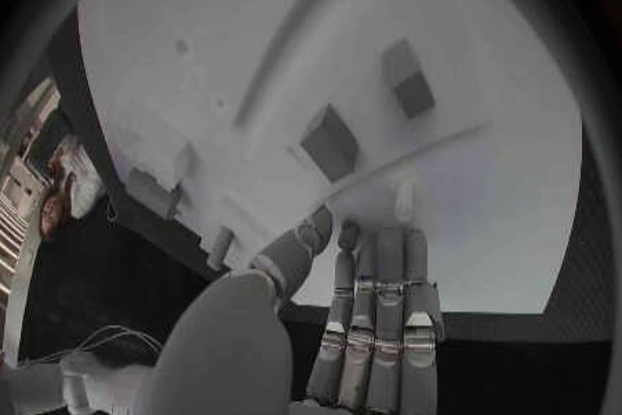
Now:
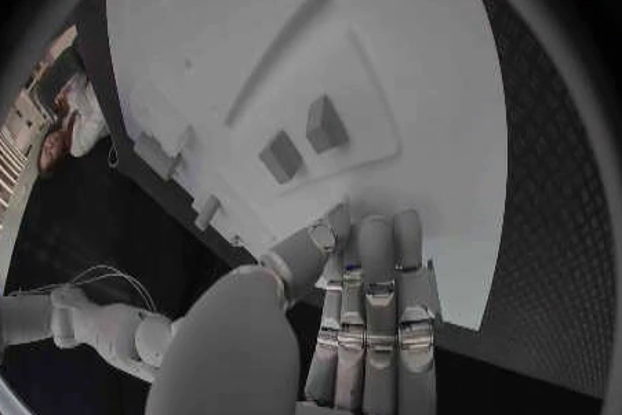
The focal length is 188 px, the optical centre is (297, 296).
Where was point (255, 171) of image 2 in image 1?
[281, 181]
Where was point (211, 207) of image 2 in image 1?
[224, 242]
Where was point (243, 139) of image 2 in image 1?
[262, 140]
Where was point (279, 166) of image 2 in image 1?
[335, 152]
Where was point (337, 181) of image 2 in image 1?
[400, 170]
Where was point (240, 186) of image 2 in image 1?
[259, 208]
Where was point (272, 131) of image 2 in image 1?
[309, 113]
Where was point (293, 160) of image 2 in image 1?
[349, 145]
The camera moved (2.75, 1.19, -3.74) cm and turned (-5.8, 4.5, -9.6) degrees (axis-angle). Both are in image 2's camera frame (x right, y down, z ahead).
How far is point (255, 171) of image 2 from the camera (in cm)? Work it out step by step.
Match in image 1: (281, 181)
Lens distortion: too large to triangulate
Depth by eye ~ 14.6 cm
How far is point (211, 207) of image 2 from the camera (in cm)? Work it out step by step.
Match in image 1: (224, 242)
Lens distortion: too large to triangulate
Depth by eye ~ 20.4 cm
